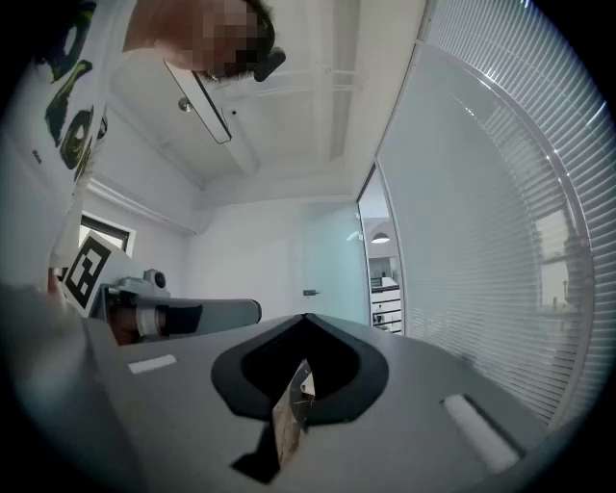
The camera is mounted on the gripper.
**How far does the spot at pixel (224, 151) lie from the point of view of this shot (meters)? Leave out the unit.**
2.123

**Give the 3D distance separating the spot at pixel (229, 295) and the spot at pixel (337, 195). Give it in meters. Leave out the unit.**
2.257

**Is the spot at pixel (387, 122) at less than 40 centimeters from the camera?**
No.

